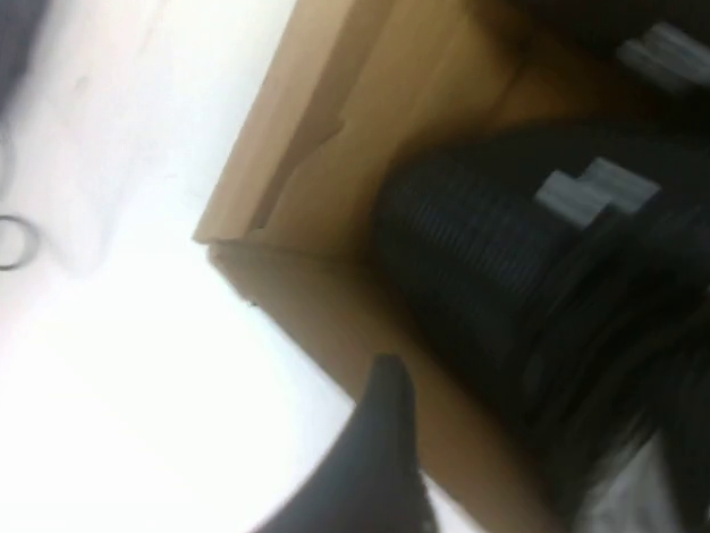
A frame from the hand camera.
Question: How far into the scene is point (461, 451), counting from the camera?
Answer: 205 mm

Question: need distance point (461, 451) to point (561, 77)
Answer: 179 mm

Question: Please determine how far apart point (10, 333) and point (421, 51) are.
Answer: 504 mm

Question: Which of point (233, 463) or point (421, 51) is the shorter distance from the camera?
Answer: point (421, 51)

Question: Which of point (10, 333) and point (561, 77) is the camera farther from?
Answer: point (10, 333)

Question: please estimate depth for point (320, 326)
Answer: 240 mm

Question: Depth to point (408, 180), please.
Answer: 268 mm

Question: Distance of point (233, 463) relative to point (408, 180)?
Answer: 237 mm

